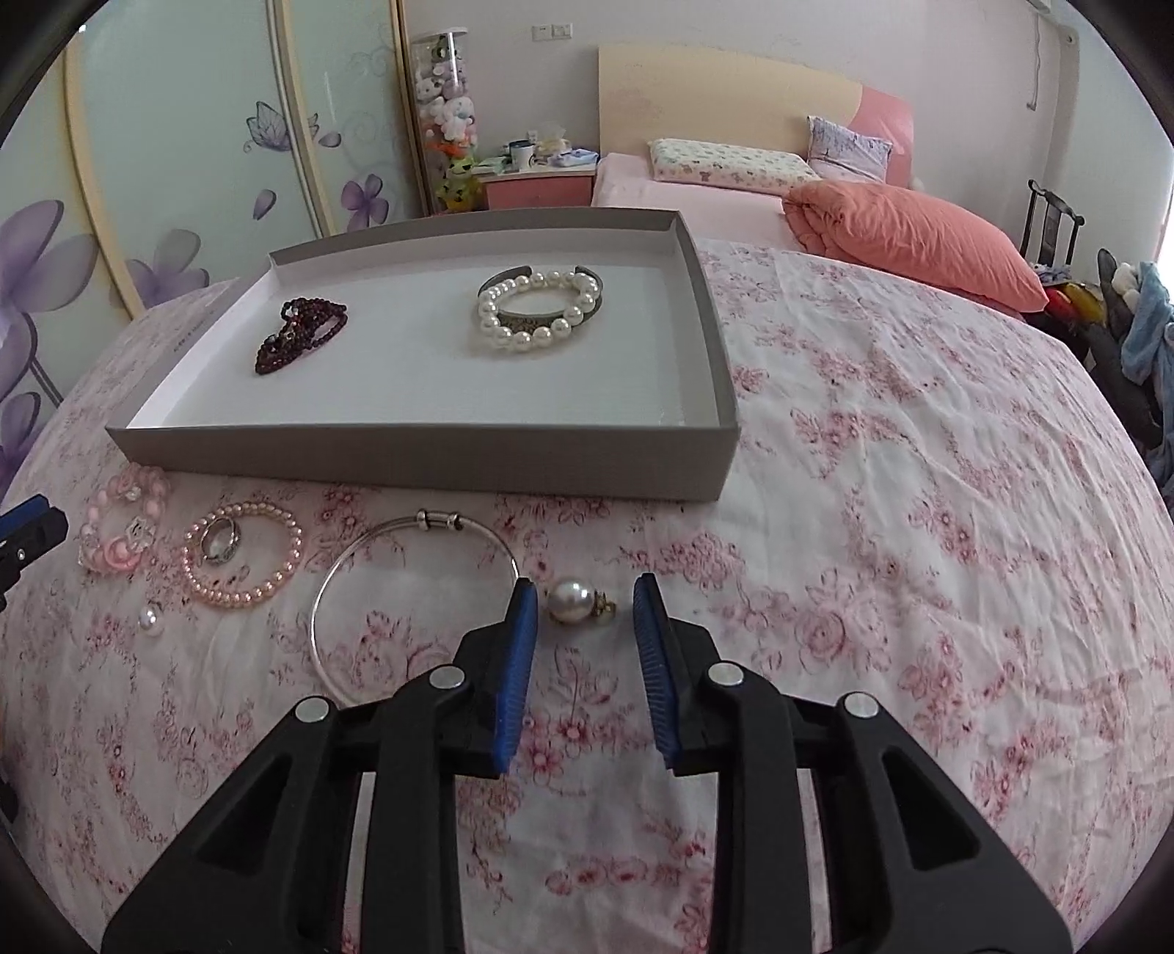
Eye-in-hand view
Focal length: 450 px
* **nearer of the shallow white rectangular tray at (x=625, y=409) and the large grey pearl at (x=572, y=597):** large grey pearl
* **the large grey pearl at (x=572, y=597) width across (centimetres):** 1.3
